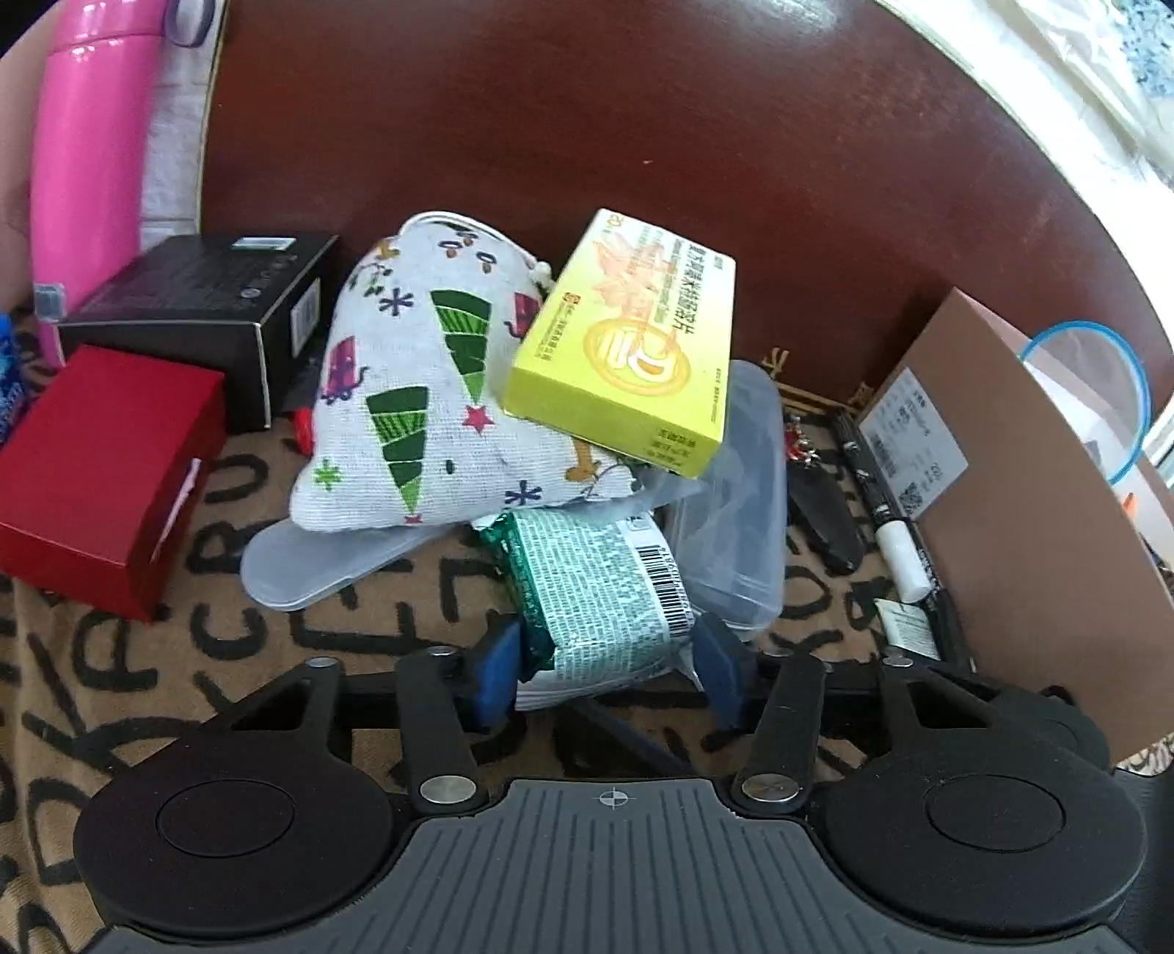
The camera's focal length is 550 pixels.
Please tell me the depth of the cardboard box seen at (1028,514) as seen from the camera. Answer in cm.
Estimated at 20.7 centimeters.
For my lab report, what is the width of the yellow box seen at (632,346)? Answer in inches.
2.6 inches
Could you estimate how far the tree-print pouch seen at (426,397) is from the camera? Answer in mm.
157 millimeters or so.
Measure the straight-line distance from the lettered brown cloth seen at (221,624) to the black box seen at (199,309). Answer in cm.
Just about 10.9 centimeters.
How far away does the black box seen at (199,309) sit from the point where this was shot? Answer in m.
Maybe 0.144 meters.
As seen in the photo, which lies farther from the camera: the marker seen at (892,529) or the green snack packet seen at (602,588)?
The marker is further.
